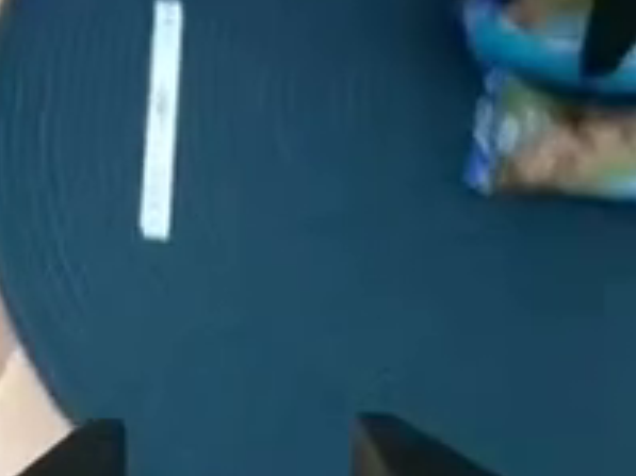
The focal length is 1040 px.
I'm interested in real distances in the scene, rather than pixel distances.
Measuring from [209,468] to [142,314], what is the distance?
5.7 centimetres

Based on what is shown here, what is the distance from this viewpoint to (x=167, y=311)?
1.143 ft

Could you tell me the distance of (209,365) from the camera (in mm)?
343

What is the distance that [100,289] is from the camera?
1.144 feet

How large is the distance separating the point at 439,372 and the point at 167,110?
5.29 inches

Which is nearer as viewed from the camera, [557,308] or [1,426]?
[1,426]

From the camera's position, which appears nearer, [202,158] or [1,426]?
[1,426]

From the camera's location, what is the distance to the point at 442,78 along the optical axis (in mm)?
396

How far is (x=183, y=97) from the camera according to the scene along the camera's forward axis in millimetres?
382

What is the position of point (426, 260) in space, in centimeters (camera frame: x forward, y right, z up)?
(36.6, 3.5, -0.8)

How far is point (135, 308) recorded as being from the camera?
0.35 metres

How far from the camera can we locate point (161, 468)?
328 millimetres

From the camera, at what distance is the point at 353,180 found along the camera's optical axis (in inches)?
14.76

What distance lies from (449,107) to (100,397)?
16.4cm

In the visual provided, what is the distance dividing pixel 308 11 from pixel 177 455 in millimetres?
177

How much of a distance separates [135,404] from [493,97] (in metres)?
0.17

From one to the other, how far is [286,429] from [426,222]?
0.09 metres

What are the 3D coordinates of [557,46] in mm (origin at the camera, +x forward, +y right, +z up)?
(382, 81, 66)

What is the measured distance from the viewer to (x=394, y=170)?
0.38 meters

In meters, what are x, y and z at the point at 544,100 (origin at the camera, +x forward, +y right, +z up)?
(0.386, 0.078, 0.048)
